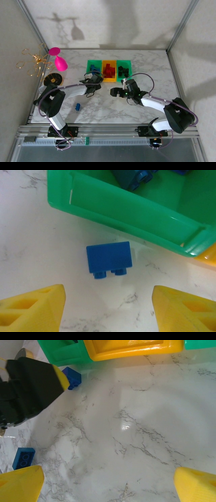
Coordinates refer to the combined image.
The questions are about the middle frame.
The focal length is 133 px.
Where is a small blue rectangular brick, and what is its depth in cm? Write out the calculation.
Position in the image: (108, 257)
Endpoints: (88, 263), (131, 257)
Span in the image = √((131 − 88)² + (263 − 257)²) = 43 px
Actual span ≈ 3.2 cm
Distance = focal length × actual span / span in the image = 133 × 3.2 / 43 = 9.9 cm
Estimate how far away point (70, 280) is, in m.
0.119
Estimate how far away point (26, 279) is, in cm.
11.3
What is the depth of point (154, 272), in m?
0.132
